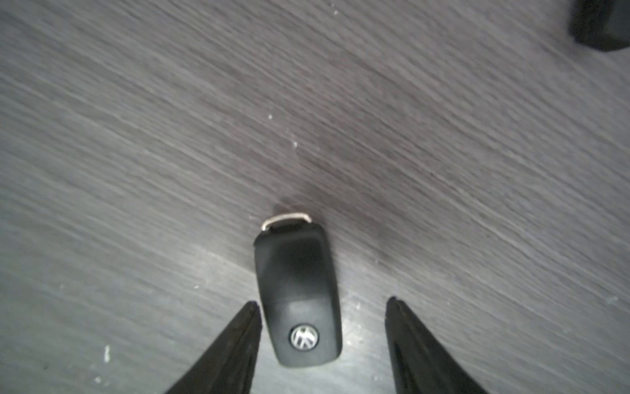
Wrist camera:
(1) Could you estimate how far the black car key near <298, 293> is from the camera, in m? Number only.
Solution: 0.091
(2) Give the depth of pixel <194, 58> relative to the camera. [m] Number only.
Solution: 0.089
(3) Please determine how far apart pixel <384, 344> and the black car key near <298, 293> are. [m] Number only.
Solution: 0.064
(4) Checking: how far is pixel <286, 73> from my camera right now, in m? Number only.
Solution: 0.091
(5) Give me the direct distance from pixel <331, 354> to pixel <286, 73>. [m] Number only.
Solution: 0.115
